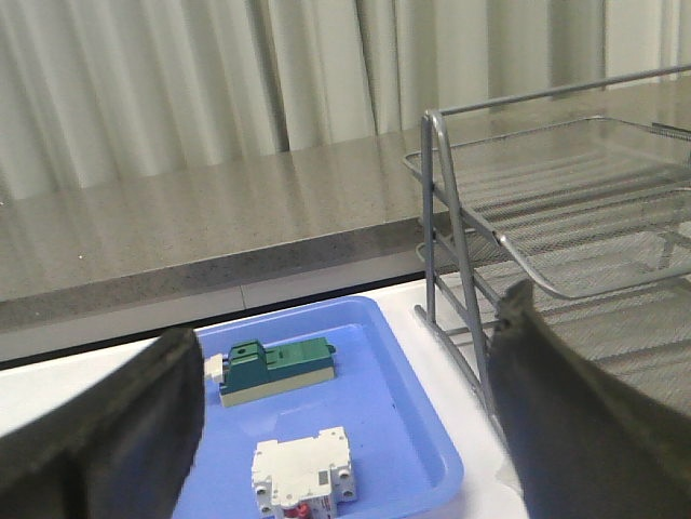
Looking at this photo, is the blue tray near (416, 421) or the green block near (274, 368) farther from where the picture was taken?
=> the green block
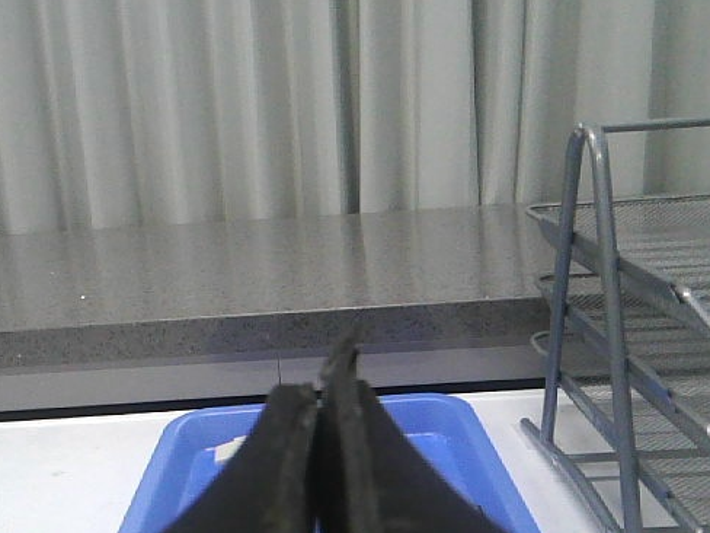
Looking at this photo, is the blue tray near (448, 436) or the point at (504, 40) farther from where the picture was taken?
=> the point at (504, 40)
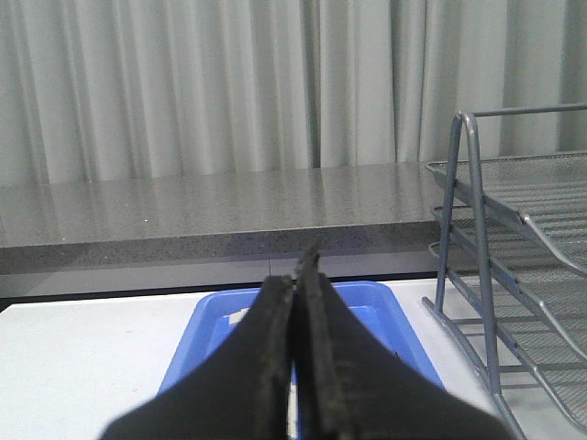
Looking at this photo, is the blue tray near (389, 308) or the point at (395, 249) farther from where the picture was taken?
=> the point at (395, 249)
